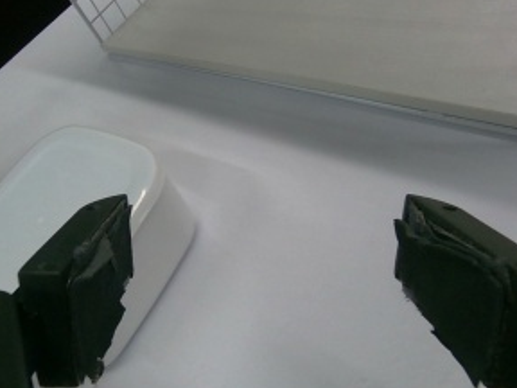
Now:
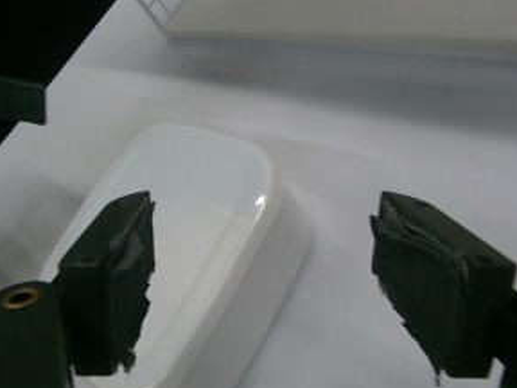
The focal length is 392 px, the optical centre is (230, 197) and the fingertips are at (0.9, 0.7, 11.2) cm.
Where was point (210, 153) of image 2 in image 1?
[113, 154]
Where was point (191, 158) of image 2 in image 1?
[96, 158]
